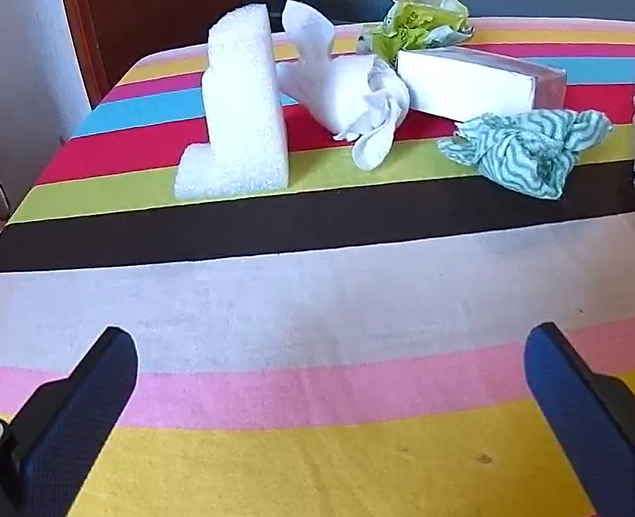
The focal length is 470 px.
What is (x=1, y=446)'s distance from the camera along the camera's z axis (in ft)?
0.211

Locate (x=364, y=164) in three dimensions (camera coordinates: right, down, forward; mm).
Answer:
(25, -49, 246)

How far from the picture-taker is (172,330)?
18.1cm

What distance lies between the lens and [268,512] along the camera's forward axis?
0.409 feet

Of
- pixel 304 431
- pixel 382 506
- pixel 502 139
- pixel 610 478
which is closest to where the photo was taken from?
pixel 610 478

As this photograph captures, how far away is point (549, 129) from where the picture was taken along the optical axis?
18.7 centimetres

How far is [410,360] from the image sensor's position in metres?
0.160

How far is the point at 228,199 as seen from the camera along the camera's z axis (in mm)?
244

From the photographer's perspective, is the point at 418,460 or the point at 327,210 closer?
the point at 418,460

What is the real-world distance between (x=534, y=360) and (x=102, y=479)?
13.5cm

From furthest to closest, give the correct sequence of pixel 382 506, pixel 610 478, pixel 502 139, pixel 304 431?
1. pixel 502 139
2. pixel 304 431
3. pixel 382 506
4. pixel 610 478

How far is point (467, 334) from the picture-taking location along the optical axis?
16.4 centimetres

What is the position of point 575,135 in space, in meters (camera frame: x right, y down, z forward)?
(0.117, -0.053, 0.188)

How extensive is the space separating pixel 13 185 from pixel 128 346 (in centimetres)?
155.0

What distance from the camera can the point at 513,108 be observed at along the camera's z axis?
22.1 centimetres

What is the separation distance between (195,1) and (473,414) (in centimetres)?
68.5

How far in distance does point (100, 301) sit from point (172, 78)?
27.8 centimetres

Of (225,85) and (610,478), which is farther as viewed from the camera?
(225,85)

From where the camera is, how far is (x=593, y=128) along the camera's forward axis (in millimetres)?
187

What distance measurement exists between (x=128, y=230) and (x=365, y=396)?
15.1 centimetres

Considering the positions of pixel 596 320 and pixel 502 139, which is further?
pixel 502 139

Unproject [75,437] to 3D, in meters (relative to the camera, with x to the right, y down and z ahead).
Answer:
(-0.047, 0.037, 0.081)

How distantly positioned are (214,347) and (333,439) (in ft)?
0.192
